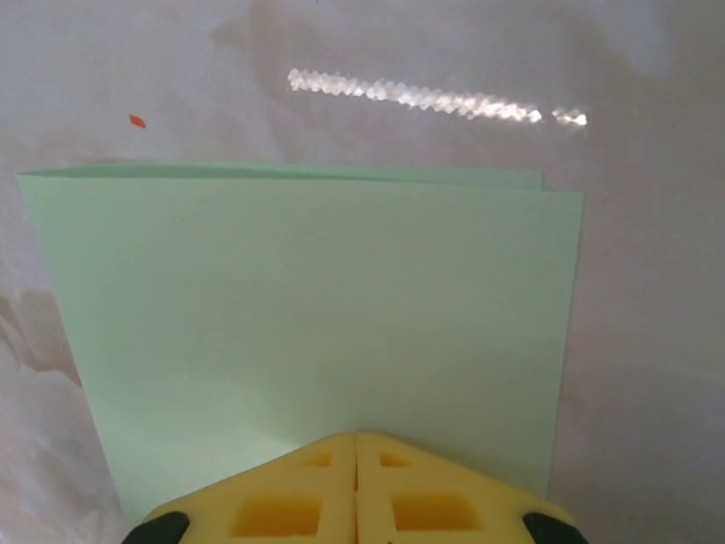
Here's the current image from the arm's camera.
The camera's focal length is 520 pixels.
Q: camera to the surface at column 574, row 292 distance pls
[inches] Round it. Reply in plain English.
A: The depth of the surface at column 574, row 292 is 3 inches.
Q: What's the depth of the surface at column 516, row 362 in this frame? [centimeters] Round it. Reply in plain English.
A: In camera coordinates, the surface at column 516, row 362 has a depth of 7 centimeters.
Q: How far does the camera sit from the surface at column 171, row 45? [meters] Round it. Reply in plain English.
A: The camera is separated from the surface at column 171, row 45 by 0.08 meters.
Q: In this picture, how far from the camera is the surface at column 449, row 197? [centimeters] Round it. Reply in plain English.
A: The camera sees the surface at column 449, row 197 at a depth of 7 centimeters.
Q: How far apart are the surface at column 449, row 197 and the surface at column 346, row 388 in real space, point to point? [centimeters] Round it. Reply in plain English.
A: The estimated distance from the surface at column 346, row 388 to the surface at column 449, row 197 is 4 centimeters.
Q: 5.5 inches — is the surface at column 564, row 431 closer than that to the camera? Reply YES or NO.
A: YES
